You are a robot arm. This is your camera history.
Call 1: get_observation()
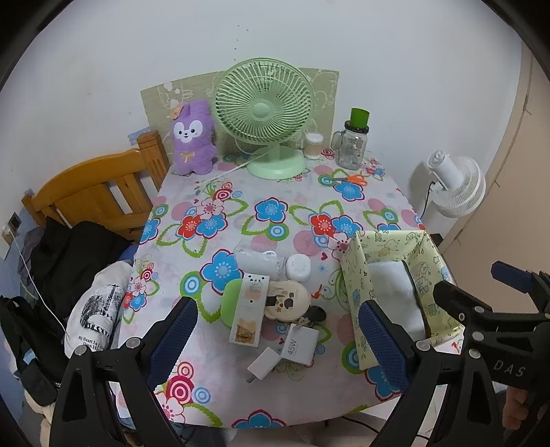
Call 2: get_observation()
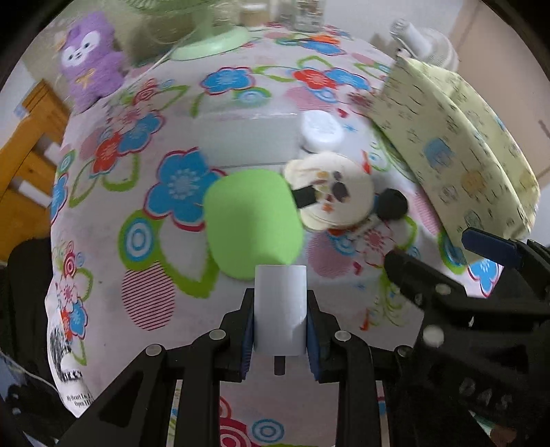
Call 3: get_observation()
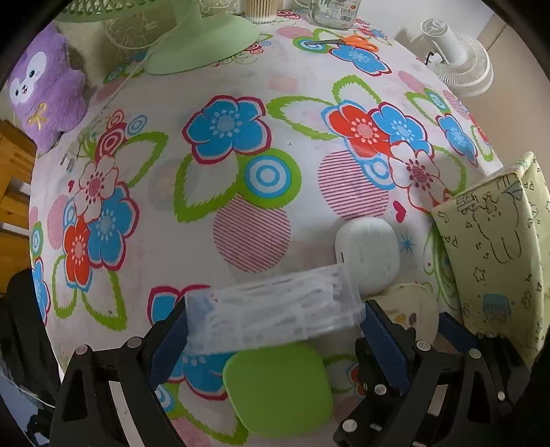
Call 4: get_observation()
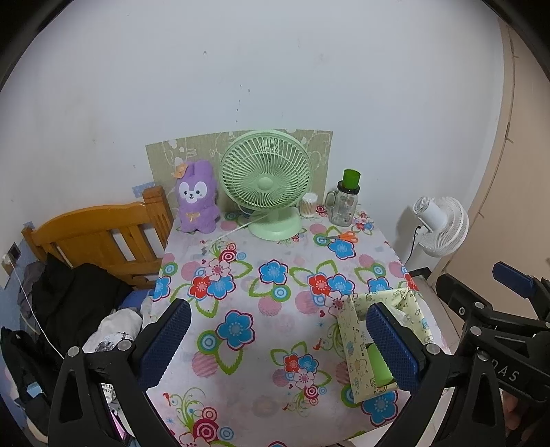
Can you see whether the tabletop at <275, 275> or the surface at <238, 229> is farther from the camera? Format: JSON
{"result": "surface at <238, 229>"}
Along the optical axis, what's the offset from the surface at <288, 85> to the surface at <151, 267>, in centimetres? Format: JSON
{"result_cm": 31.0}
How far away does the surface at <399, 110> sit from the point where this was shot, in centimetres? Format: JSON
{"result_cm": 56.0}
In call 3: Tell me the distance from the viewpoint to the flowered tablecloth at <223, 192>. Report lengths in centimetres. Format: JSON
{"result_cm": 15.1}
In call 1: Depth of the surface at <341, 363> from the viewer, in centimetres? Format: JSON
{"result_cm": 28.1}
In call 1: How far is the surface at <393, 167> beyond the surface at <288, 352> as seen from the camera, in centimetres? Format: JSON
{"result_cm": 49.8}
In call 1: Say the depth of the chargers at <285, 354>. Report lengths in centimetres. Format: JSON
{"result_cm": 27.1}
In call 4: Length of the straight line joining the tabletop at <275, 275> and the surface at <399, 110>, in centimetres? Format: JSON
{"result_cm": 71.3}
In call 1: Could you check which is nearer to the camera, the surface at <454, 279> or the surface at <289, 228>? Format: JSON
{"result": "surface at <289, 228>"}
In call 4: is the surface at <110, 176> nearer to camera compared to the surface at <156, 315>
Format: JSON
{"result": false}
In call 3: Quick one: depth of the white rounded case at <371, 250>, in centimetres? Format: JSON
{"result_cm": 12.8}
